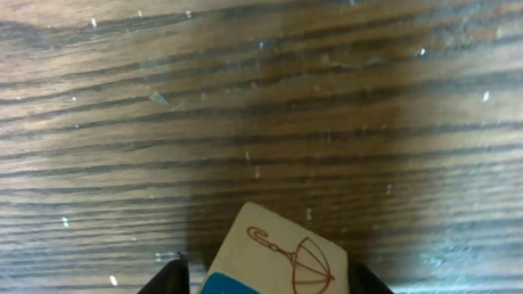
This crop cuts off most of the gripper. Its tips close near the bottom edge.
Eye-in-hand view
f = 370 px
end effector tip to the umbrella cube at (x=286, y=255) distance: 1.4 cm
